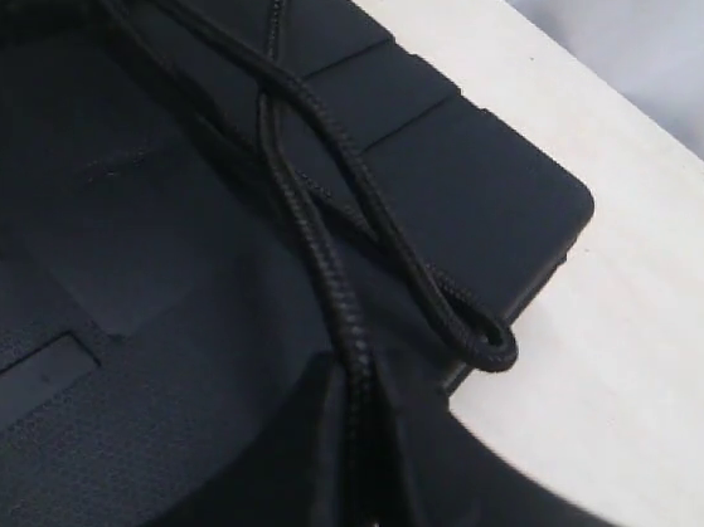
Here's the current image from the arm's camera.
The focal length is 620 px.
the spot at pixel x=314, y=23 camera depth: 24.5 centimetres.
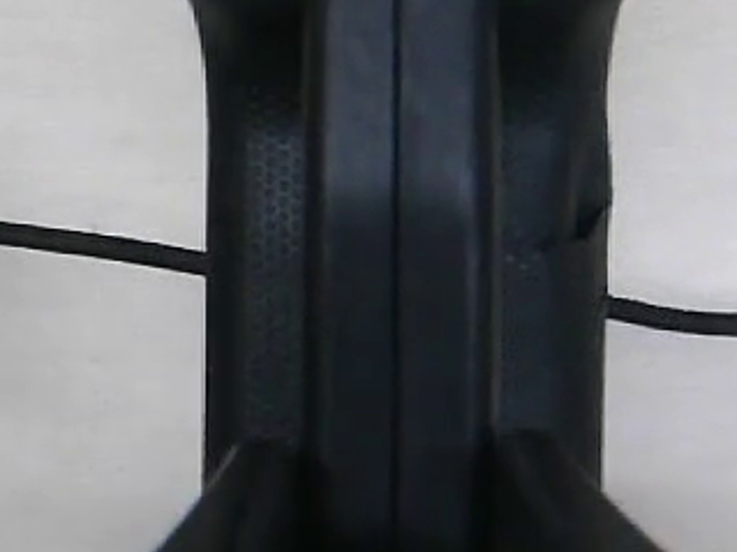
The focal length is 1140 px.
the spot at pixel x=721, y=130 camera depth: 32.1 centimetres.
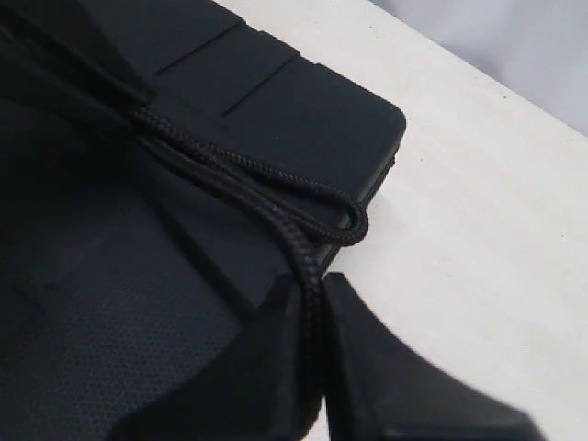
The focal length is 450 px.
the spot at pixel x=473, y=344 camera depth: 23.9 centimetres.
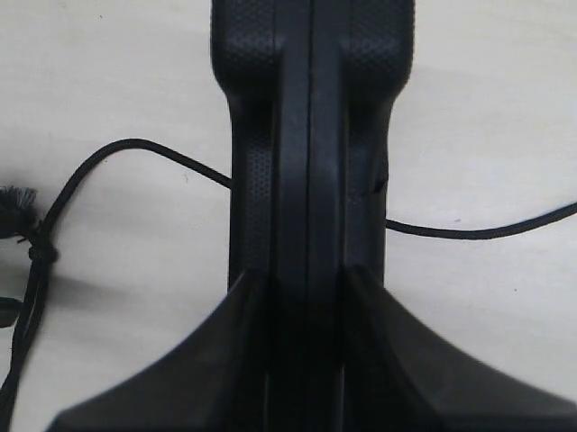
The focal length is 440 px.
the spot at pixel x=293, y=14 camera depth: 12.0 centimetres.
